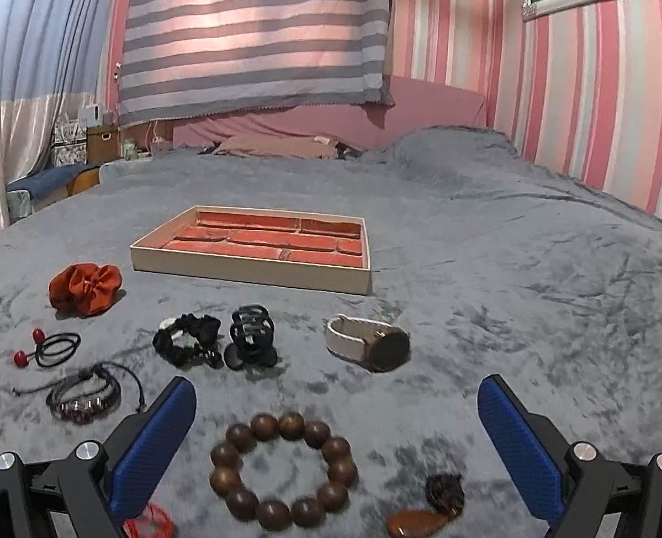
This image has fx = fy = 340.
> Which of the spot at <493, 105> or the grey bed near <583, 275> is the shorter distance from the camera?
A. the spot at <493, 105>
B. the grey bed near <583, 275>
B.
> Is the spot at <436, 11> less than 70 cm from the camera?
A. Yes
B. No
B.
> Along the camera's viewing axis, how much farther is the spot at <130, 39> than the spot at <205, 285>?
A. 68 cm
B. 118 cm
B.
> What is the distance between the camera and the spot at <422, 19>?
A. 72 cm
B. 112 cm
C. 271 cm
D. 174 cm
D.
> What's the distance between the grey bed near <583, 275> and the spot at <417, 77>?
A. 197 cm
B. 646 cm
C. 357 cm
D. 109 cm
A.
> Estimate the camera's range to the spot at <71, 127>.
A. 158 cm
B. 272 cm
A.
